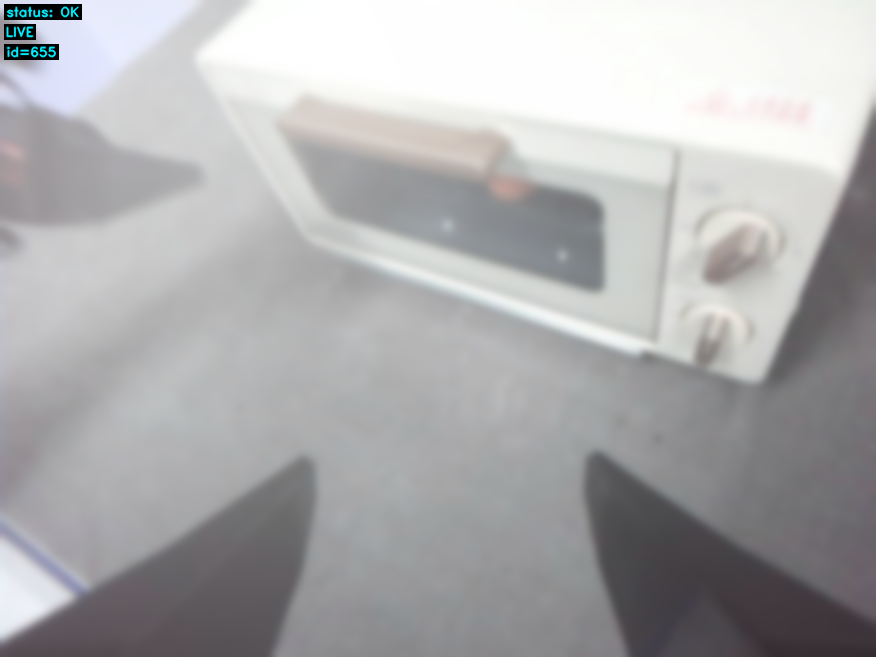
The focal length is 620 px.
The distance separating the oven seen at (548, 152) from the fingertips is 21.5 cm.
